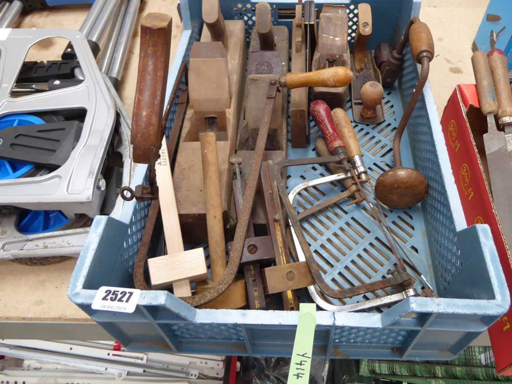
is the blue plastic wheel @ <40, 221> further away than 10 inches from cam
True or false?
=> True.
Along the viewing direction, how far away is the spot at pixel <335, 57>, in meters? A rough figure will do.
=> 0.59 meters.
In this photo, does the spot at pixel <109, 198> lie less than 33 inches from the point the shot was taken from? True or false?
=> True.
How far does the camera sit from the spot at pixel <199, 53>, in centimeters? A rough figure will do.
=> 55 centimeters.
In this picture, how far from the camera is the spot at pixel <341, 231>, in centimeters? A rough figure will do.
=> 56 centimeters.
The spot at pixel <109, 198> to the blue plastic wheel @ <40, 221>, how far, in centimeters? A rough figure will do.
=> 8 centimeters.
